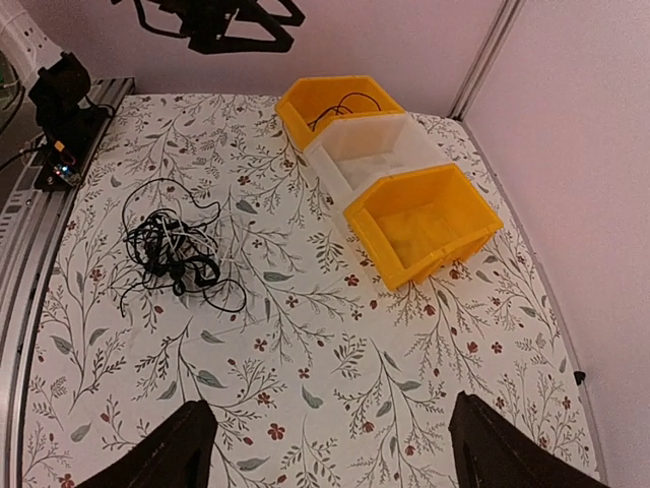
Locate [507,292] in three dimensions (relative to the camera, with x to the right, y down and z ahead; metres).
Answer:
(0.264, 0.074, 0.455)

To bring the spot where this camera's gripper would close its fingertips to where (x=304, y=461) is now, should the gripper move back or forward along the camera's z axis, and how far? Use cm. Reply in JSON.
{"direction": "forward", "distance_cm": 19.4}

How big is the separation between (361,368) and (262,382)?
10.6 cm

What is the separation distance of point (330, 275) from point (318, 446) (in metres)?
0.199

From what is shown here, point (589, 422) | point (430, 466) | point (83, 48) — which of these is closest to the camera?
point (430, 466)

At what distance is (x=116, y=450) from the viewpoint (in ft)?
0.818

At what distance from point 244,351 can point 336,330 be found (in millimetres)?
104

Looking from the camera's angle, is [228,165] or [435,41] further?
[435,41]

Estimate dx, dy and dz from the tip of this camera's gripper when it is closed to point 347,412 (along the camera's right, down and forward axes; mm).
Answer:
(21, 122, 232)

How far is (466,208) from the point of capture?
460mm

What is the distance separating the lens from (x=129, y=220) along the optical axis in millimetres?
401

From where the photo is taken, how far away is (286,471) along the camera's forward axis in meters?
0.279

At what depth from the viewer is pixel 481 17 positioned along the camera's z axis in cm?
55.8

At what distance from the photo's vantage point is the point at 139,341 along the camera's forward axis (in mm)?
320

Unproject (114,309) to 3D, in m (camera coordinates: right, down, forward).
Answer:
(-0.236, 0.076, 0.332)

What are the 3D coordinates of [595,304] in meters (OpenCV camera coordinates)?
(0.403, 0.094, 0.404)

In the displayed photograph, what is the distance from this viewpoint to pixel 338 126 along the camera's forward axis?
472 mm

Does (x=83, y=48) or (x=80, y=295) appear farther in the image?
(x=83, y=48)

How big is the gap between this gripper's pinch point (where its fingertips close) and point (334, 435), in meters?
0.257

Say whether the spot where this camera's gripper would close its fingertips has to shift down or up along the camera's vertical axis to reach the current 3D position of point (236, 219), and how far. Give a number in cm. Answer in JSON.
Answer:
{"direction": "up", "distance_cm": 8.1}

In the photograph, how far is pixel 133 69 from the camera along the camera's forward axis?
0.575 m

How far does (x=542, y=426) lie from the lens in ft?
1.123

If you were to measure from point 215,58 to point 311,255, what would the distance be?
1.507 ft

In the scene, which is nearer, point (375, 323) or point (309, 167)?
point (375, 323)

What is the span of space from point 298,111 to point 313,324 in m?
0.367

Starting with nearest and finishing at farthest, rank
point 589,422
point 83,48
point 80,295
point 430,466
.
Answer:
1. point 430,466
2. point 80,295
3. point 589,422
4. point 83,48

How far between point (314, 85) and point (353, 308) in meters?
0.368
